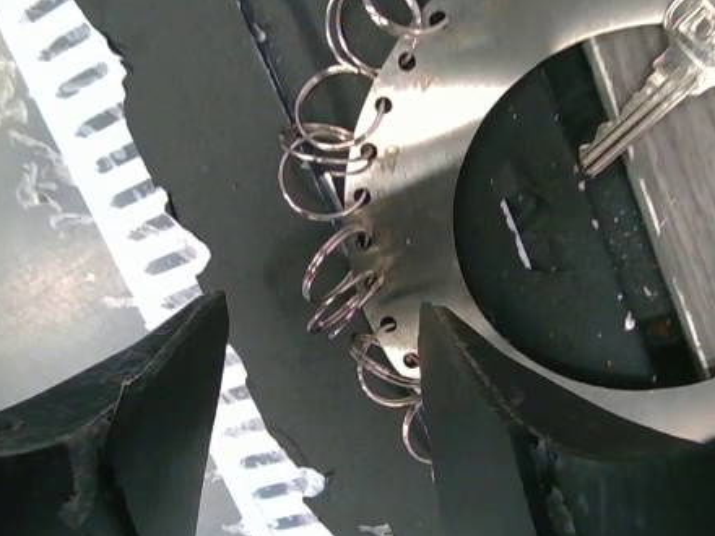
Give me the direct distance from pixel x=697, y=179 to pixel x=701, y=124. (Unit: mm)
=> approximately 13 millimeters
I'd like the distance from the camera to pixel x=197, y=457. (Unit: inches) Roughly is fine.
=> approximately 5 inches
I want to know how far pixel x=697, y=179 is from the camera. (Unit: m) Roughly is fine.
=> approximately 0.15 meters
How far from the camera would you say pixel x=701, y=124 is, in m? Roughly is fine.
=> approximately 0.14 meters
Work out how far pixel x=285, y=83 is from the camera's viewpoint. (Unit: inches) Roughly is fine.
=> approximately 6 inches
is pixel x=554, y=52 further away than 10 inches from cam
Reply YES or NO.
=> NO
